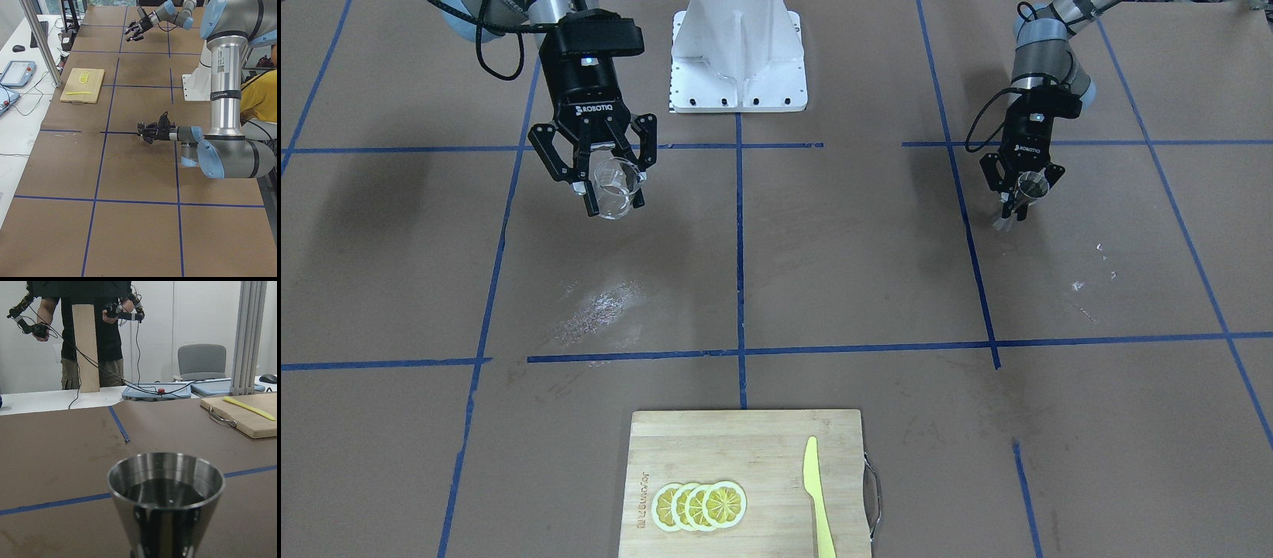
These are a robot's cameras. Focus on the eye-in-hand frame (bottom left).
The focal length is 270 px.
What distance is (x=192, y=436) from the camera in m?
0.524

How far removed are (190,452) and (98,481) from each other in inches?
6.65

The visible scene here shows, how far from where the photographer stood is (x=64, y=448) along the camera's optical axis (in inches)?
19.25

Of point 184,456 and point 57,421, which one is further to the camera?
point 57,421

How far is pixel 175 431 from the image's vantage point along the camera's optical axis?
55.2 centimetres

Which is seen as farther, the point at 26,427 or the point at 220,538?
the point at 26,427

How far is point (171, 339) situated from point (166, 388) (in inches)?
63.24

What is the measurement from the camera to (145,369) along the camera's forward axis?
8.916 ft

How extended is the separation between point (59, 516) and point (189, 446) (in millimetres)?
258

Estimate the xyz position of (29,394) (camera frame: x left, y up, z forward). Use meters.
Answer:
(0.525, 0.121, 1.302)

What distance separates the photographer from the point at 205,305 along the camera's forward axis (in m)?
2.658

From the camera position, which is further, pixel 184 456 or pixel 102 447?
pixel 102 447

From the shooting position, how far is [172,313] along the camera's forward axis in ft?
8.515

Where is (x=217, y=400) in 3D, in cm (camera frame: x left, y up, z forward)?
(-20.6, 5.0, 69.7)

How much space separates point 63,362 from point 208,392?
94.5 cm

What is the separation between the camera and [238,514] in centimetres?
31.0

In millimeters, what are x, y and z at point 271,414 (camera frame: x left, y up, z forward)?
(-291, 11, 584)

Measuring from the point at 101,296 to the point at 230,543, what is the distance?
117.0cm

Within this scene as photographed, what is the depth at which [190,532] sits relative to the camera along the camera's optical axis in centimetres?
17.7

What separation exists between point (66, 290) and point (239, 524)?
1.162m

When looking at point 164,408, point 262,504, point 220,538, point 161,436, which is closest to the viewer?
point 220,538

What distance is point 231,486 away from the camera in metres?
0.362

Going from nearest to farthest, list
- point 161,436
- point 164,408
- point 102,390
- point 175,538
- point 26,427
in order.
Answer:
point 175,538
point 161,436
point 26,427
point 164,408
point 102,390
